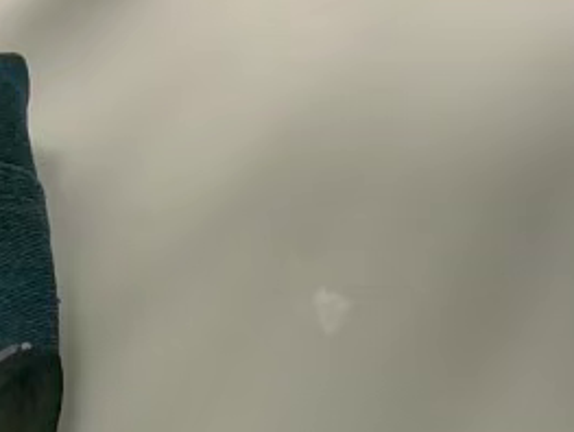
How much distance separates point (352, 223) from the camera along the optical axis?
189 millimetres

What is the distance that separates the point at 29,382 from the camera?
0.087 meters

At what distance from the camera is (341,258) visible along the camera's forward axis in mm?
182

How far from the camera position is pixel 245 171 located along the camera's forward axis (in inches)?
7.76

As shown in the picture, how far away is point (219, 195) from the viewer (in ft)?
0.624

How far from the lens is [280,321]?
17.0cm

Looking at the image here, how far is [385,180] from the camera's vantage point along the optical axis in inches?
7.84

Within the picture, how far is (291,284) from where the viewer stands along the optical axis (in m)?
0.176

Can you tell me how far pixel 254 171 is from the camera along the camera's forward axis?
198 millimetres

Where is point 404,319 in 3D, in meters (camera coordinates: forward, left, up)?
(0.173, -0.024, -0.021)
